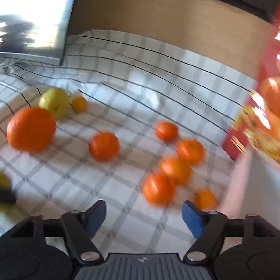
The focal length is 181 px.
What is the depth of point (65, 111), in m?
0.309
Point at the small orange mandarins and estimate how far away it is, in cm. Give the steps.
Location: (158, 189)
Edge pixels: (143, 180), (173, 198)
Apparent size = √((173 - 143)² + (198 - 180)²) = 35 px
True size ≈ 4.2 cm
Distance from the camera = focal length · true size / apparent size = 181 · 4.2 / 35 = 21.7 cm
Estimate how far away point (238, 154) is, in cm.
33.2
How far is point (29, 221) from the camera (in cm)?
7.3
